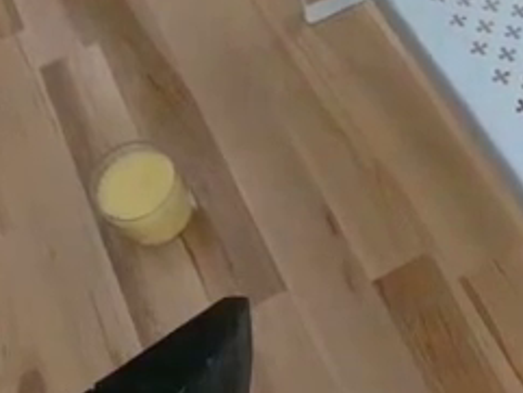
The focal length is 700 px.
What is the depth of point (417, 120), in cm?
45.0
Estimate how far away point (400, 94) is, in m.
0.459
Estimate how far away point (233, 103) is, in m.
0.466
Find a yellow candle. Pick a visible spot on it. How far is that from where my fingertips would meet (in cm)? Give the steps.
Where the fingertips would meet: pixel (405, 325), depth ≈ 10.9 cm
Yellow candle: pixel (142, 192), depth ≈ 39.6 cm
Forward = object depth - fingertip depth = 39.6 - 10.9 = 28.7 cm
Right of the fingertips ≈ -12.1 cm
Down from the fingertips ≈ -2.6 cm
Distance = sqrt(forward^2 + right^2 + down^2) = sqrt(28.7^2 + (-12.1)^2 + (-2.6)^2) = 31.3 cm
